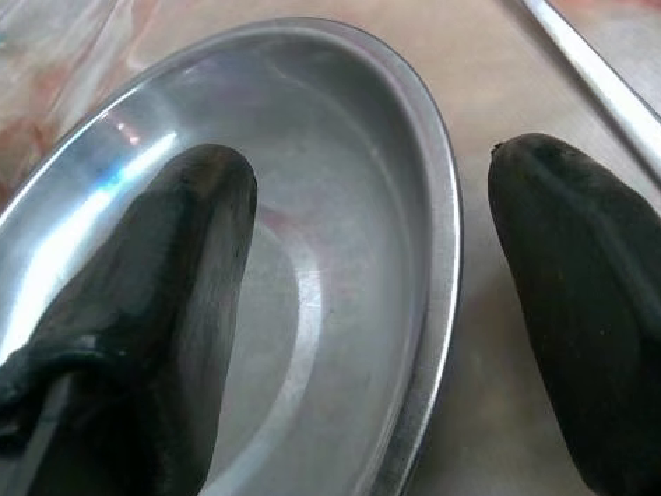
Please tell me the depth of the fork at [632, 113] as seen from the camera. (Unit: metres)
0.113 m
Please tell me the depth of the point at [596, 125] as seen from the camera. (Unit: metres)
0.121 m
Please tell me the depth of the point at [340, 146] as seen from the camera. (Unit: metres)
0.152 m
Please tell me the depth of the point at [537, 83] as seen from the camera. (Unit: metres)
0.134 m
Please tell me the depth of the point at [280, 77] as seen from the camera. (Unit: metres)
0.165 m
